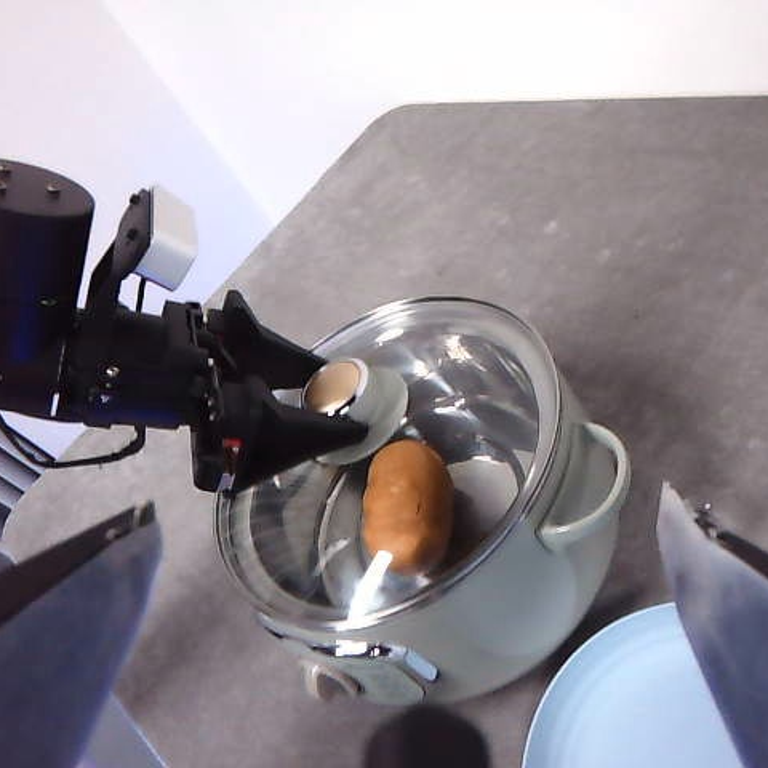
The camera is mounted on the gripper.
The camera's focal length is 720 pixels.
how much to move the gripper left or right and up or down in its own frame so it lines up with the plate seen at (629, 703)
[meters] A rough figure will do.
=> right by 0.12; down by 0.25
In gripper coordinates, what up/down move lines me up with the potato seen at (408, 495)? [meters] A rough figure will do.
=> down by 0.16
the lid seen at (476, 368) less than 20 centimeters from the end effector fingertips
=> no
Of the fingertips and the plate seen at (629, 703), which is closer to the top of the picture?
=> the fingertips
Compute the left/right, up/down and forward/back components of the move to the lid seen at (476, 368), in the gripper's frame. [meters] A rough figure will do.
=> right by 0.04; down by 0.10; forward by 0.35
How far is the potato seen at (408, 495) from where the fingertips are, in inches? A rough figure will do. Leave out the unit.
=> 13
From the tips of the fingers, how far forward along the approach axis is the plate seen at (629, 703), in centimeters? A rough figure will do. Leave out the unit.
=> 21
